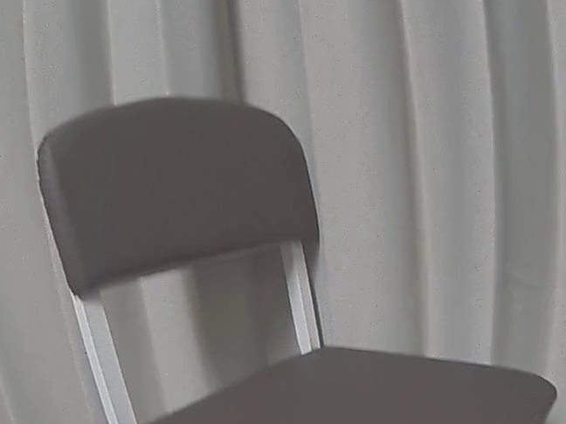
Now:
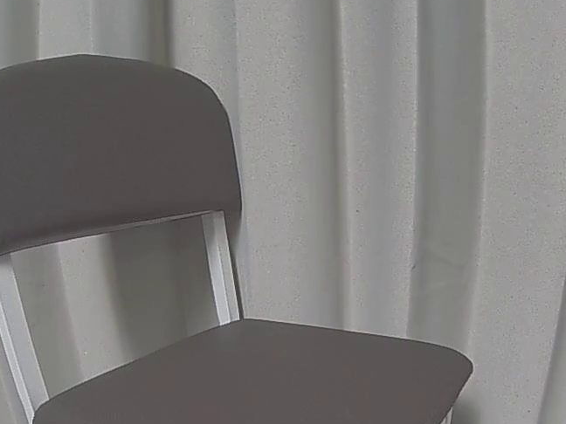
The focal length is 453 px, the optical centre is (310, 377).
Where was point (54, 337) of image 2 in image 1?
[140, 367]
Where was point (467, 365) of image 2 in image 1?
[550, 391]
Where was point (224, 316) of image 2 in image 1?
[304, 344]
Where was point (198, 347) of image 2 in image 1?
[281, 376]
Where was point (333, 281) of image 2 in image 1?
[412, 306]
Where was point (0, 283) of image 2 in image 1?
[90, 318]
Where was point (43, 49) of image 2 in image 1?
[118, 87]
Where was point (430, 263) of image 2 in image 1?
[509, 287]
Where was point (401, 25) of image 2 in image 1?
[468, 49]
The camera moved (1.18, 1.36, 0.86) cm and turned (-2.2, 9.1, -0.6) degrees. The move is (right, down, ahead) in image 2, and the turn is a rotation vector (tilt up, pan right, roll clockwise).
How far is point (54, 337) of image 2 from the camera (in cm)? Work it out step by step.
Match in image 1: (140, 367)
Lens distortion: too large to triangulate
Depth: about 68.1 cm
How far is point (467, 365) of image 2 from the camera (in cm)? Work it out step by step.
Match in image 1: (550, 391)
Lens distortion: too large to triangulate
Depth: about 50.0 cm
